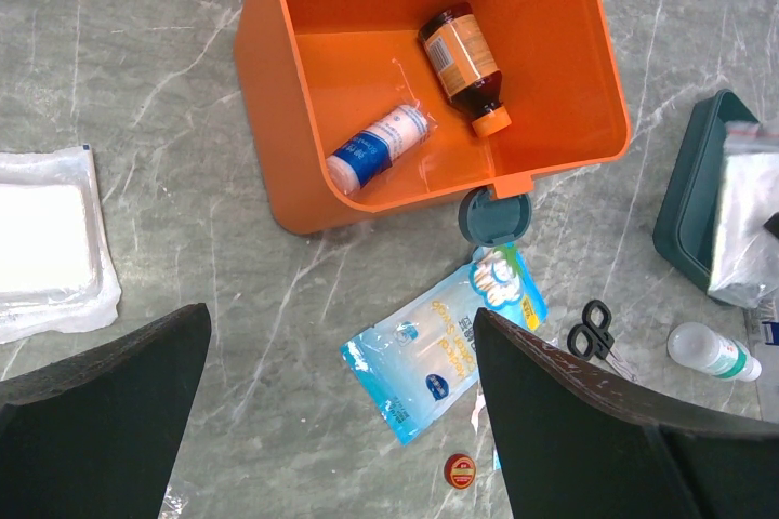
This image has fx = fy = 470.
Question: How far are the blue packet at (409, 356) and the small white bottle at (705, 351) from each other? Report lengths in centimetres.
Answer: 31.8

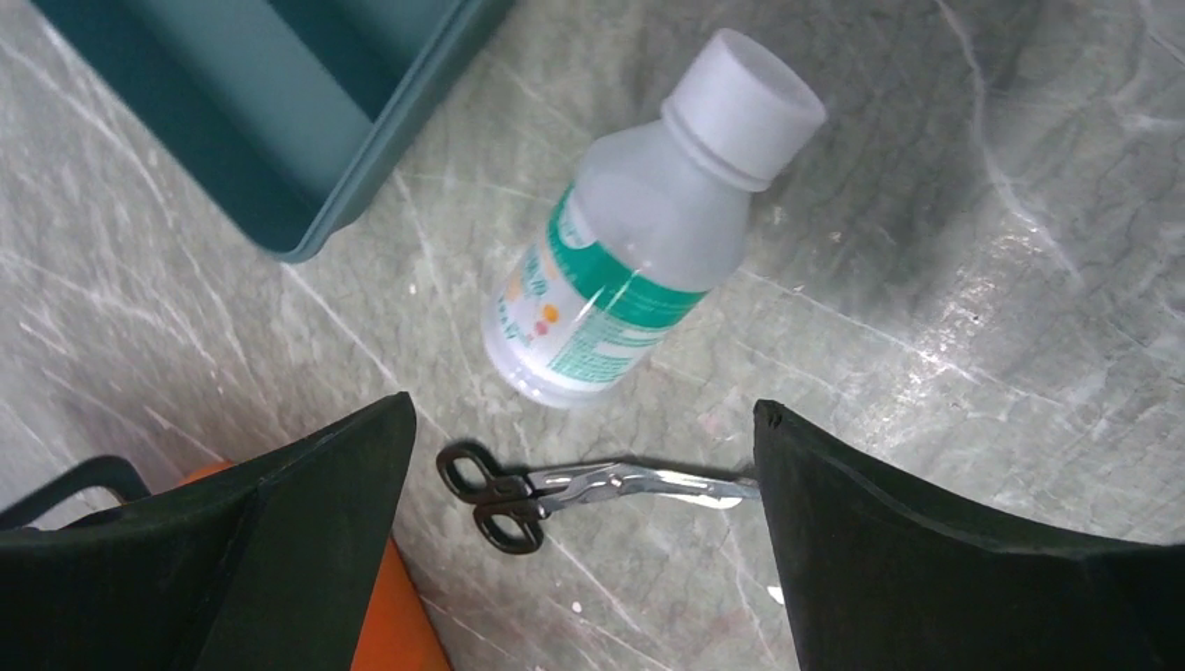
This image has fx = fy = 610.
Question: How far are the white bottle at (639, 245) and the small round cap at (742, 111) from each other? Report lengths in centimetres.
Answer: 3.4

